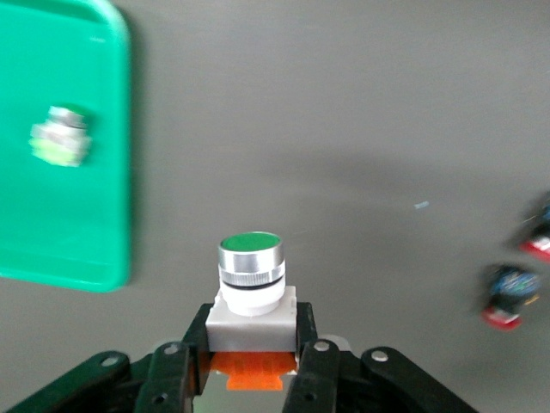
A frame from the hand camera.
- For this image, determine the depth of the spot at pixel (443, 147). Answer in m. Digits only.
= 0.359
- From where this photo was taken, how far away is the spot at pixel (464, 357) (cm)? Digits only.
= 47.1
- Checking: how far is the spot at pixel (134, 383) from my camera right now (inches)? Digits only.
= 4.2
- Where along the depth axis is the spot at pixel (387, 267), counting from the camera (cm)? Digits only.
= 41.9
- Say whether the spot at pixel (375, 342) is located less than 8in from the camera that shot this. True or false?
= False.
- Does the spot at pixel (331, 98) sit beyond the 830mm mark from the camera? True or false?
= False.
